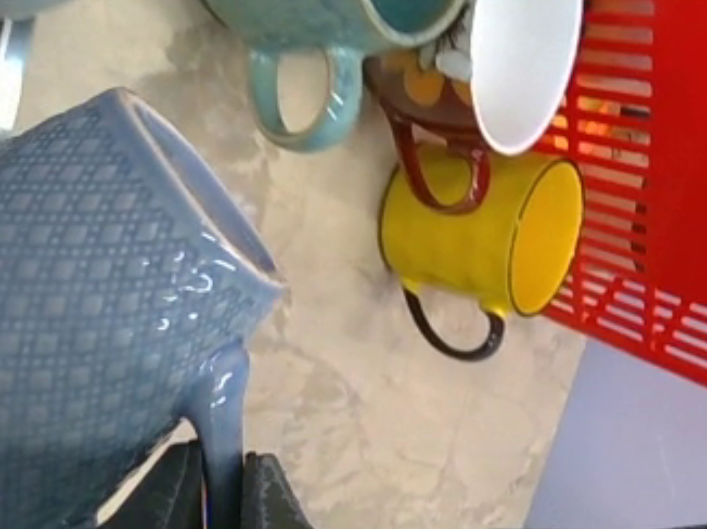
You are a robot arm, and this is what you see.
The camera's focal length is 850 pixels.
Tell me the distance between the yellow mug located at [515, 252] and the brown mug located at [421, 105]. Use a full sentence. The estimated distance from the brown mug located at [421, 105] to the yellow mug located at [515, 252] is 9.4 cm.
